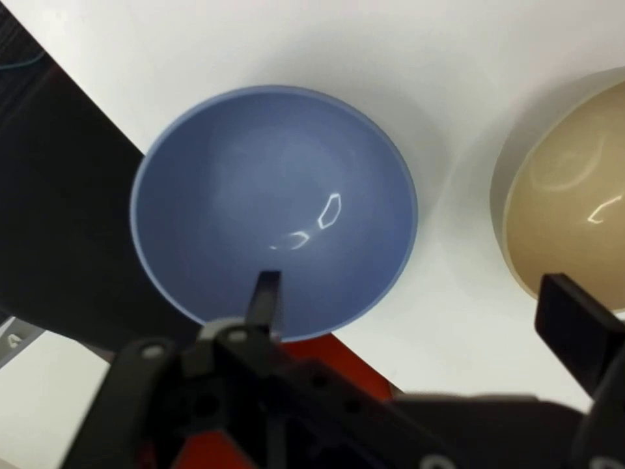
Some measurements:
> What's the camera depth reading for the blue bowl @ (269, 189)? Measure in cm.
31.5 cm
> What's the camera depth reading for the spot at (202, 421)? Measure in cm.
11.5 cm
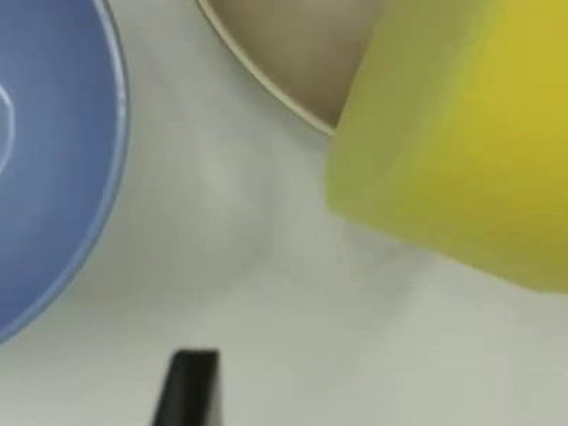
> What's the camera depth reading for the spot at (498, 300)? Measure in cm.
39.9 cm
> What's the camera depth reading for the spot at (491, 384)? Measure in cm.
40.7 cm
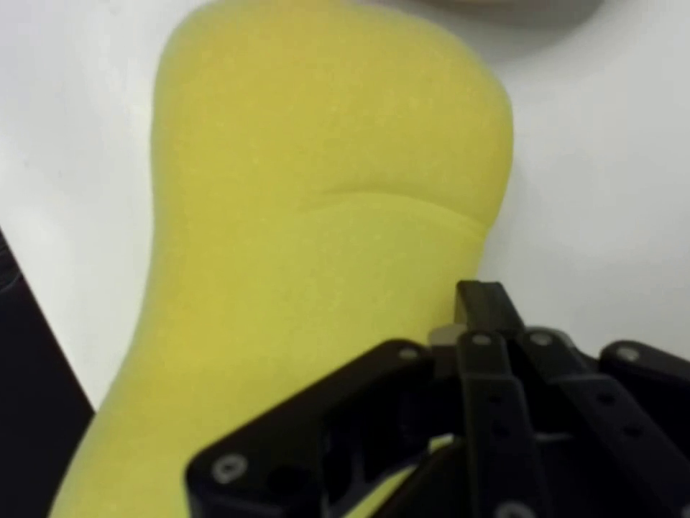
> What's the camera depth reading for the spot at (651, 358)? Measure in cm.
11.2 cm
> What's the camera depth reading for the spot at (255, 473)? Measure in cm.
8.7 cm
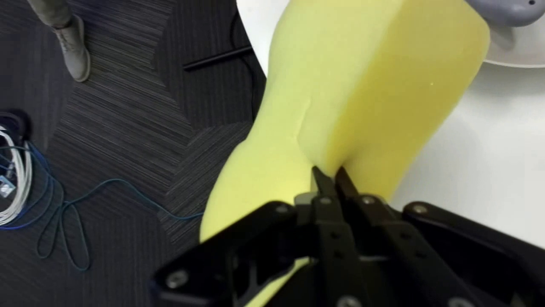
> What's the camera depth reading for the spot at (18, 219)? Measure in cm.
138.2 cm
> What's the camera depth reading for the spot at (211, 135)? Measure in cm.
119.5 cm
